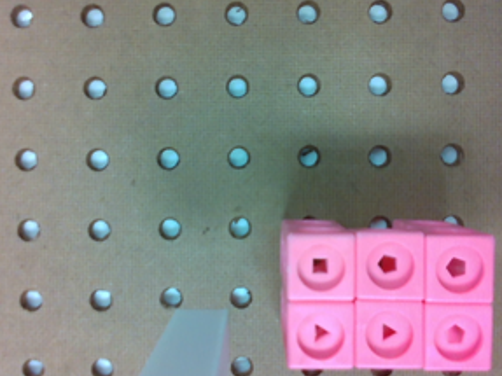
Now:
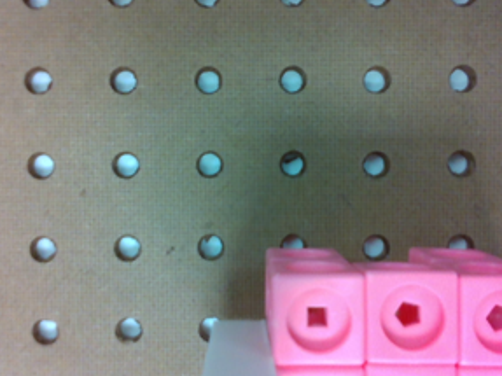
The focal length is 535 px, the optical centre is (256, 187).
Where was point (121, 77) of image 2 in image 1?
[164, 85]
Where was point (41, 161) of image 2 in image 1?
[97, 156]
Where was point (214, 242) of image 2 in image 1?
[242, 223]
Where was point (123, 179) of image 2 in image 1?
[166, 170]
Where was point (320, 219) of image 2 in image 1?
[333, 203]
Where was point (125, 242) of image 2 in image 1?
[167, 223]
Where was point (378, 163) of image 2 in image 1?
[382, 155]
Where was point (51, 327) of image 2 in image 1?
[105, 296]
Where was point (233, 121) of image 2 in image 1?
[258, 121]
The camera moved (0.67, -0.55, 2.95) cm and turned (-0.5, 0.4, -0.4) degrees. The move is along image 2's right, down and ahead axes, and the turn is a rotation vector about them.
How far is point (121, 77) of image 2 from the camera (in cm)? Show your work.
In image 1: (164, 85)
Lens distortion: small
Corrected for the turn = (164, 85) rotated by (0.5, -0.4, 0.4) degrees = (161, 79)
Parallax in x = 161 - 121 = 40 px
Pixels from centre = 161 - 256 = -95 px
Depth = (focal length * move right - pixels from centre * move ahead) / parallax = (535 * 0.67 - (-95) * 2.95) / 40 = (358.45 - (-280.25)) / 40 = 638.7 / 40 = 16.0 cm
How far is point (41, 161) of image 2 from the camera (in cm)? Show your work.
In image 1: (97, 156)
Lens distortion: small
Corrected for the turn = (97, 156) rotated by (0.5, -0.4, 0.4) degrees = (93, 150)
Parallax in x = 93 - 41 = 52 px
Pixels from centre = 93 - 256 = -163 px
Depth = (focal length * move right - pixels from centre * move ahead) / parallax = (535 * 0.67 - (-163) * 2.95) / 52 = (358.45 - (-480.85)) / 52 = 839.3 / 52 = 16.1 cm
